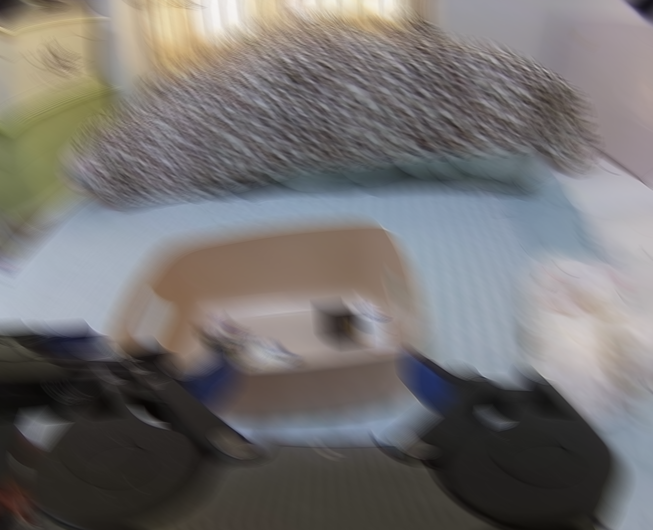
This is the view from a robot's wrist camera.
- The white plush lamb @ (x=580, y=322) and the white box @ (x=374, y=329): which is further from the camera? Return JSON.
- {"value": "white box"}
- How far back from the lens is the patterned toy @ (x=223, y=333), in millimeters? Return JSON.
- {"value_mm": 372}
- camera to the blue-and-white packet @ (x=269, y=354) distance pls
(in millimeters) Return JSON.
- {"value_mm": 337}
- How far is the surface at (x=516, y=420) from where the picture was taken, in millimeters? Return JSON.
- {"value_mm": 60}
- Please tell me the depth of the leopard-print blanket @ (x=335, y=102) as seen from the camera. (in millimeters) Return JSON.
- {"value_mm": 542}
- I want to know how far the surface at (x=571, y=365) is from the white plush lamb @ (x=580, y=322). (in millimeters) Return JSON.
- {"value_mm": 62}
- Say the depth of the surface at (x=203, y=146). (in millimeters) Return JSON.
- {"value_mm": 630}
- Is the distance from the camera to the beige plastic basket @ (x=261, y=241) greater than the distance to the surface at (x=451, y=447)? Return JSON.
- {"value": true}
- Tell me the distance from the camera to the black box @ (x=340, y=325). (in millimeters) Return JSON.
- {"value_mm": 355}
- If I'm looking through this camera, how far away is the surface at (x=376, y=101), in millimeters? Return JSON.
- {"value_mm": 529}
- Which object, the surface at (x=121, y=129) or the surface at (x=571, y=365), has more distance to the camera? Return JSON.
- {"value": "surface at (x=121, y=129)"}
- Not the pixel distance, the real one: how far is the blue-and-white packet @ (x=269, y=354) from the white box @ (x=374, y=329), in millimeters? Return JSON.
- {"value_mm": 127}
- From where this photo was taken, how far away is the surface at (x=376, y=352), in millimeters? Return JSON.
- {"value_mm": 212}
